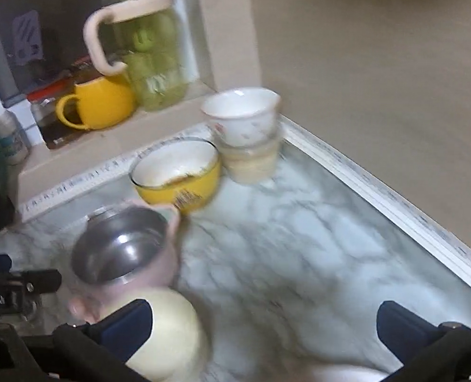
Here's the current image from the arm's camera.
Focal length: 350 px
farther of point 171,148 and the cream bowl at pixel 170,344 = point 171,148
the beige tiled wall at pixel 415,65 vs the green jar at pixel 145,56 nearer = beige tiled wall
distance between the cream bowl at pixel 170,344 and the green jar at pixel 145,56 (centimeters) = 40
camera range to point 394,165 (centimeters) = 35
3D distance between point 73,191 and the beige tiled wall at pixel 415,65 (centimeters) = 49
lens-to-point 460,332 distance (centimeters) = 7
